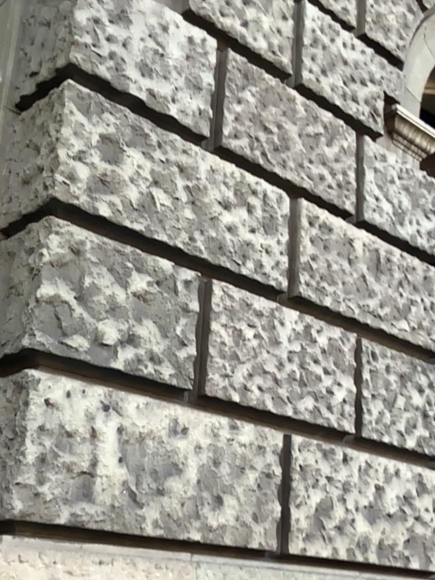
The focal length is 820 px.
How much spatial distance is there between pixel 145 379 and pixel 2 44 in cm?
144

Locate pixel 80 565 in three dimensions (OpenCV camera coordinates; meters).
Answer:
(-0.41, 0.82, 2.40)

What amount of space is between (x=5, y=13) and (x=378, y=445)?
2312 millimetres

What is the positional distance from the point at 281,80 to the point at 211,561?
81.7 inches

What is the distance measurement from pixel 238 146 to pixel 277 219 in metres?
0.34

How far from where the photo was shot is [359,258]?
12.1ft

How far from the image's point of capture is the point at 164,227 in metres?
2.97

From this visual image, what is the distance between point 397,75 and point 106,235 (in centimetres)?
229

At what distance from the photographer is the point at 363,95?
4.05 m

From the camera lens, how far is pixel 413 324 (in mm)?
3874

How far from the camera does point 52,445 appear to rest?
2426mm

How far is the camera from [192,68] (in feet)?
10.8

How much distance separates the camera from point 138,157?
9.66ft

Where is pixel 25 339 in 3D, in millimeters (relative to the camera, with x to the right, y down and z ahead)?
(-595, 156, 2549)

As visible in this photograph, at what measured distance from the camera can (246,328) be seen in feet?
10.2

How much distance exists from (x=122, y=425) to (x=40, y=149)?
97 cm

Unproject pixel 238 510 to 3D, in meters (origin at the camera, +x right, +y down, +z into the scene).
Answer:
(0.08, 0.78, 2.86)

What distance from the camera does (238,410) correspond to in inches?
118
